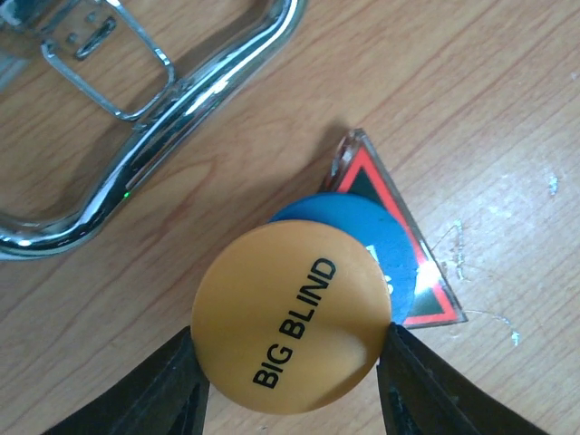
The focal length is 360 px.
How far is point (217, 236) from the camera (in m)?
0.103
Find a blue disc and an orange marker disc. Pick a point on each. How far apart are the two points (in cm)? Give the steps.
Blue disc: pixel (347, 212), depth ~ 9.3 cm
Orange marker disc: pixel (291, 321), depth ~ 8.4 cm
Gap across the image ~ 3.0 cm
Depth gap = 9.3 - 8.4 = 0.9 cm
Total distance = sqrt(gap across the image**2 + depth gap**2) = sqrt(3.0**2 + 0.9**2) = 3.1 cm
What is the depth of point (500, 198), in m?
0.114
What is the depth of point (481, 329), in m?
0.121
